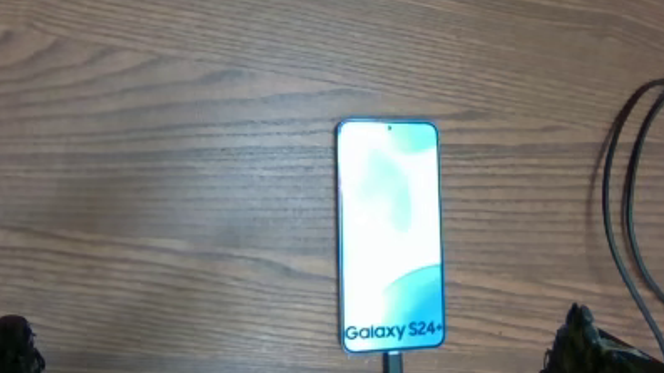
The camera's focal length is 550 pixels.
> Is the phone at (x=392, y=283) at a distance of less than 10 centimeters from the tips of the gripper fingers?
No
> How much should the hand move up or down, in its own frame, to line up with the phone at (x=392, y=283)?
Down by 16.9 centimeters
